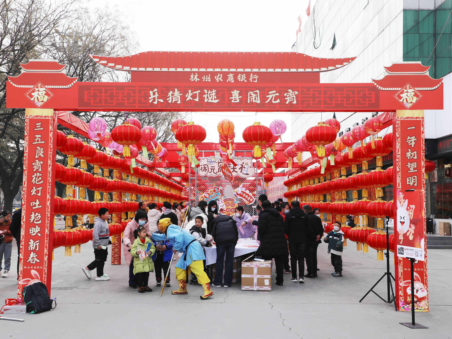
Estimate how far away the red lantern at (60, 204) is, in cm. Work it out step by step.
Edges: (56, 195), (55, 215)
Physical size: about 38.4 cm
Size in the image = sqrt((56 - 55)^2 + (215 - 195)^2) = 20 px
Focal length: about 370 px
Distance = focal length * physical size / size in the image = 370 * 38.4 / 20 = 710.4 cm
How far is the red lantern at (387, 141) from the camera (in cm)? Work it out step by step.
Edges: (390, 132), (391, 149)
Physical size: about 34.6 cm
Size in the image = sqrt((391 - 390)^2 + (149 - 132)^2) = 17 px
Distance = focal length * physical size / size in the image = 370 * 34.6 / 17 = 753.1 cm
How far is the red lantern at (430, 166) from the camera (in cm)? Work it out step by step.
Edges: (426, 159), (426, 174)
Physical size: about 29.3 cm
Size in the image = 174 - 159 = 15 px
Distance = focal length * physical size / size in the image = 370 * 29.3 / 15 = 722.7 cm
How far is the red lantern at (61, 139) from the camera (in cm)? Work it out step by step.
Edges: (57, 129), (57, 149)
Physical size: about 38.3 cm
Size in the image = 149 - 129 = 20 px
Distance = focal length * physical size / size in the image = 370 * 38.3 / 20 = 708.5 cm
